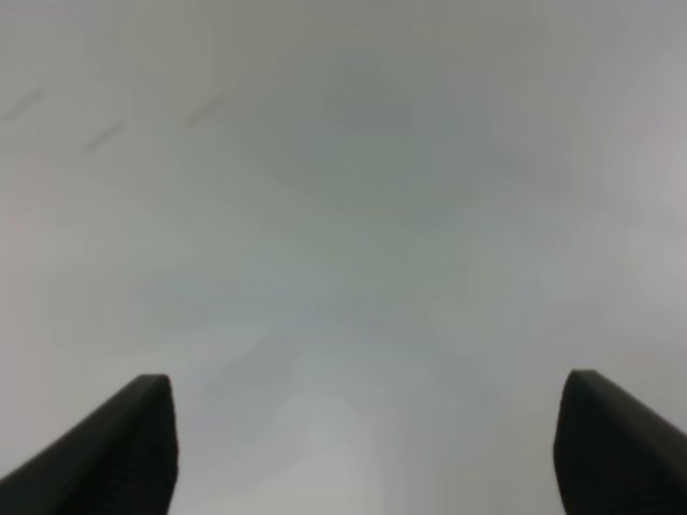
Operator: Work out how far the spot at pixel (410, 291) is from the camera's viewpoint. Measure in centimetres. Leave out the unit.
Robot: 23.7
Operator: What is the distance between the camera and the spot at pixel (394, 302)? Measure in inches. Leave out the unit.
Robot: 9.3
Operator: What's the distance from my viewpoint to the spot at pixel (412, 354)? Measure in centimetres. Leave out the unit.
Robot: 24.3
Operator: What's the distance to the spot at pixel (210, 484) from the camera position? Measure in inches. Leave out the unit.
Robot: 9.3
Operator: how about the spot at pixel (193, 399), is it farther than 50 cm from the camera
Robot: no
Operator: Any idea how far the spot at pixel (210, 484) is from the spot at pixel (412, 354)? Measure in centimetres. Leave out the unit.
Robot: 8.7
